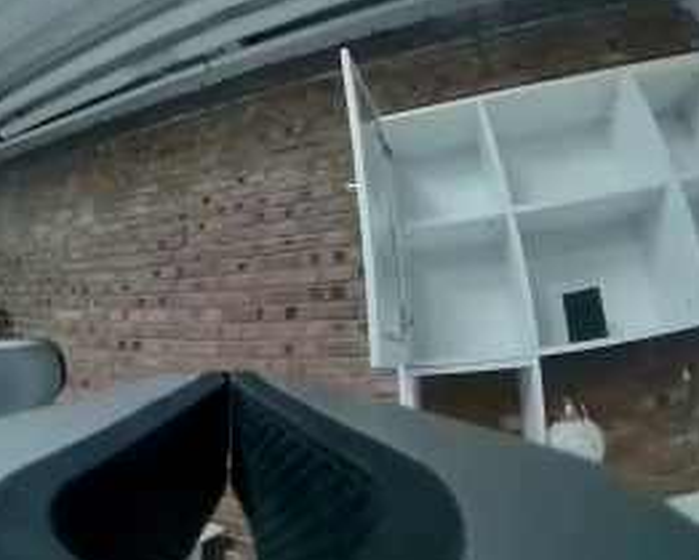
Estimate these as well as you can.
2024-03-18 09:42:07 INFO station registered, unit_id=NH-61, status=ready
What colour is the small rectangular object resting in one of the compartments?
It is black or very dark.
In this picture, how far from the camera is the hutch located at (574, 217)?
~1.01 meters.
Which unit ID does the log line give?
NH-61
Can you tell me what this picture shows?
A gripper's two fingers point toward a brick wall with a white shelving unit on it, seen at a tilt with one door swung open.
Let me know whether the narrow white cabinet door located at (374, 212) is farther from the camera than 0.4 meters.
Yes.
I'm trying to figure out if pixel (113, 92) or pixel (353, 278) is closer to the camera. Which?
Pixel (353, 278).
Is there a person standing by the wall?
No, nobody is visible.
